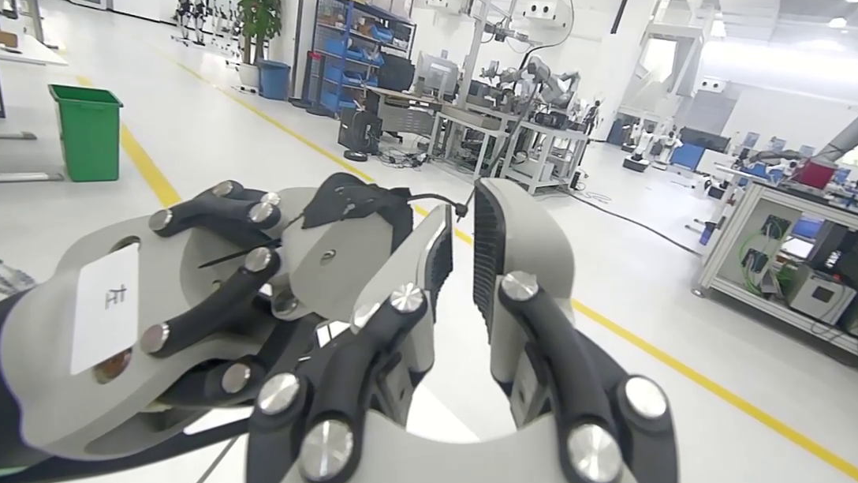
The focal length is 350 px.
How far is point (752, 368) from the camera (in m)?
1.959
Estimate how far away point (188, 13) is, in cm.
601.5
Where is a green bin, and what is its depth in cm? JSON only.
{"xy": [87, 132], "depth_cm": 183.3}
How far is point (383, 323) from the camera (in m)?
0.079
